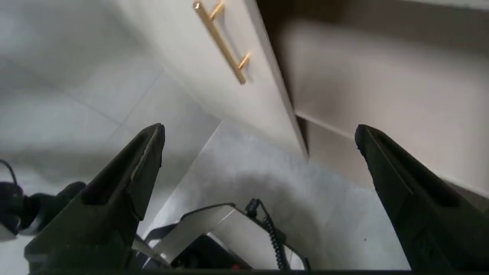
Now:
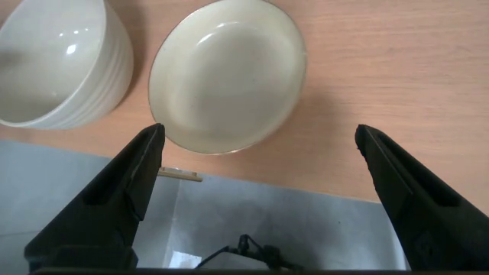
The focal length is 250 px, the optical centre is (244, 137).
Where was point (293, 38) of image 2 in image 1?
out of view
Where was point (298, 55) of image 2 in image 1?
out of view
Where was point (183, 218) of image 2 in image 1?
[200, 170]
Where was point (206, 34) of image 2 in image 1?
out of view
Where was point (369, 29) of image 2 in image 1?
out of view
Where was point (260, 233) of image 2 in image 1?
[272, 212]
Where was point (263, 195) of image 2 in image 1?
[290, 174]
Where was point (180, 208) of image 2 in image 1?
[201, 160]
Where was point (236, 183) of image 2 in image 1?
[266, 153]
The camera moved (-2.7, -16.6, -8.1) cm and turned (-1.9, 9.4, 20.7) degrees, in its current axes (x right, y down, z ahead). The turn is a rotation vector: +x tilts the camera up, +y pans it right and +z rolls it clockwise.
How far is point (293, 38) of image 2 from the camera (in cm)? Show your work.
Same point in image 1: out of view, so can't triangulate
Depth ~ 23.9 cm
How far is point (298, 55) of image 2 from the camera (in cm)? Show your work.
Same point in image 1: out of view, so can't triangulate
Depth ~ 23.2 cm
